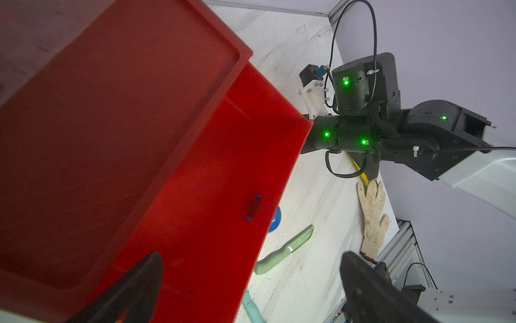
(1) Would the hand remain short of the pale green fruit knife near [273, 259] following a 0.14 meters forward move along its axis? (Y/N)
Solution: Y.
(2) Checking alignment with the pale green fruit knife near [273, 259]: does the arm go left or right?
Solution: right
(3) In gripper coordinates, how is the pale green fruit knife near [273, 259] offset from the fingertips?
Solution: Right: 0.039 meters, down: 0.252 meters, forward: 0.183 meters.
